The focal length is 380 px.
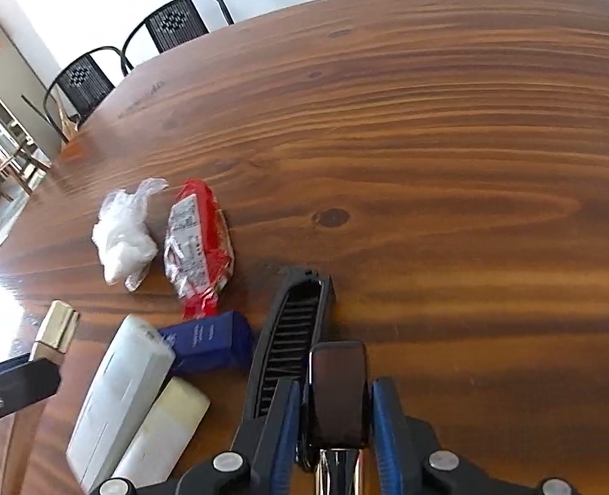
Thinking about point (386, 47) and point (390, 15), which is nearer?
point (386, 47)

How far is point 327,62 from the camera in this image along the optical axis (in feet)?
1.21

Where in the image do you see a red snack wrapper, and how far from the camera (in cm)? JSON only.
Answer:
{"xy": [195, 247], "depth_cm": 21.6}

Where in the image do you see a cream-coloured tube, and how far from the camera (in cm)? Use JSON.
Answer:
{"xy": [168, 427], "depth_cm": 15.6}

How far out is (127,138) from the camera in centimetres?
44.3

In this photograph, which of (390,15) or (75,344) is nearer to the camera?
(75,344)

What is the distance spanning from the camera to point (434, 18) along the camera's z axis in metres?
0.38

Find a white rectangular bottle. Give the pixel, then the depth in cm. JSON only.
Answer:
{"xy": [121, 402], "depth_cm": 15.1}

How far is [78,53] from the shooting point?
208.2 cm

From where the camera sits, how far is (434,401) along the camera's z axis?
0.470ft

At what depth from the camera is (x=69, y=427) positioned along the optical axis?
0.663 feet

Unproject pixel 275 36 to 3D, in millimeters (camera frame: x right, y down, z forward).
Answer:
(-45, -303, 484)

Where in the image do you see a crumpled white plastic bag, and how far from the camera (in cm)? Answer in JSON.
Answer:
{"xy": [124, 235], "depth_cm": 24.5}

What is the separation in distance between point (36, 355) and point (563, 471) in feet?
0.80

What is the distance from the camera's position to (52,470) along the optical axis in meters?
0.19

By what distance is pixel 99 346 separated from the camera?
234mm

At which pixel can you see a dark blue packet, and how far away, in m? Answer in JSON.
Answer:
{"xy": [211, 340], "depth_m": 0.175}

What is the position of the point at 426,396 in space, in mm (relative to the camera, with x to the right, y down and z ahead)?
(51, 62, 146)

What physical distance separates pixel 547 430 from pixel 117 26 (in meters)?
2.62

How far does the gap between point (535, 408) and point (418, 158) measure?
16.5 centimetres

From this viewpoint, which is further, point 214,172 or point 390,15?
point 390,15

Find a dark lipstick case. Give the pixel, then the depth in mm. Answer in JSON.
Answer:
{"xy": [336, 396], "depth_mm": 109}
